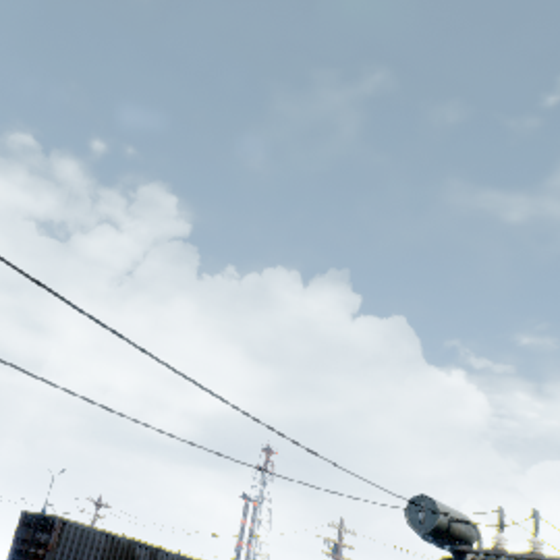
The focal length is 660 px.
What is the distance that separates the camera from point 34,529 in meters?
24.6

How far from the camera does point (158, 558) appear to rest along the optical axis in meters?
27.4

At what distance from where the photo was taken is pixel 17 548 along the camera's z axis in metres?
24.7

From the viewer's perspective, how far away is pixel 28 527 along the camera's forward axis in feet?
81.8

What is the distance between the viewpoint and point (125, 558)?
26.1m

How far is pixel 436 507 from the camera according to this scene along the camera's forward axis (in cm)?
1539
